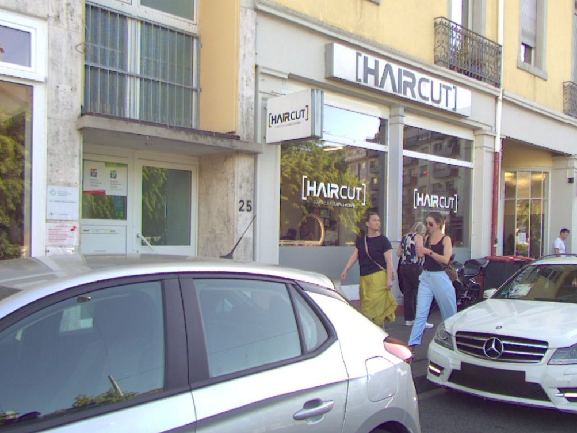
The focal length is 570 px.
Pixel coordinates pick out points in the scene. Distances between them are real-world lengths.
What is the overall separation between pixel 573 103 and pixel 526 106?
2.58 m

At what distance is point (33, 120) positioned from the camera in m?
5.87

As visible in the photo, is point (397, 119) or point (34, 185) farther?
point (397, 119)

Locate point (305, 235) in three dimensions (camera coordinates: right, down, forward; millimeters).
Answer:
(397, 455, 14293)

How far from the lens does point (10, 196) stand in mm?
7088

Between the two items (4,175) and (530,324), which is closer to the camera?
(530,324)

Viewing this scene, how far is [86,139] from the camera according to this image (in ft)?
23.4

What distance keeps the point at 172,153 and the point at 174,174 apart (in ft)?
2.90

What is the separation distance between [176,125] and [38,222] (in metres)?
2.65

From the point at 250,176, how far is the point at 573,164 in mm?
11201

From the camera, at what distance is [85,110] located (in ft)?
22.8

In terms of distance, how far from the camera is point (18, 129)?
22.7ft

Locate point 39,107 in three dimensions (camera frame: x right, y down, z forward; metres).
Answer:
(-2.64, -1.10, 5.98)

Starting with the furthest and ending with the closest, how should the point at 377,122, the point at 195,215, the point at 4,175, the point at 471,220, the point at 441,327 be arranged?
the point at 471,220 → the point at 377,122 → the point at 195,215 → the point at 4,175 → the point at 441,327

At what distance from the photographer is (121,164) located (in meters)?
7.50

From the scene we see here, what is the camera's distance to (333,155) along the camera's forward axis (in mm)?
16293

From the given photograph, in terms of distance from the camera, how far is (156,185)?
9.30 meters

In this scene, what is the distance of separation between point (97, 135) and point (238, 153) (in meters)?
1.85

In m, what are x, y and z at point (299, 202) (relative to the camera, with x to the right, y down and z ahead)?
(0.28, -0.36, 15.71)

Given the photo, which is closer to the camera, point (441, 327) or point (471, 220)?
point (441, 327)

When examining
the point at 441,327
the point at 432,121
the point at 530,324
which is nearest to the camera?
the point at 530,324

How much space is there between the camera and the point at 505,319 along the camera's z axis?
531 cm

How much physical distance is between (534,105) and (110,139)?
10278mm
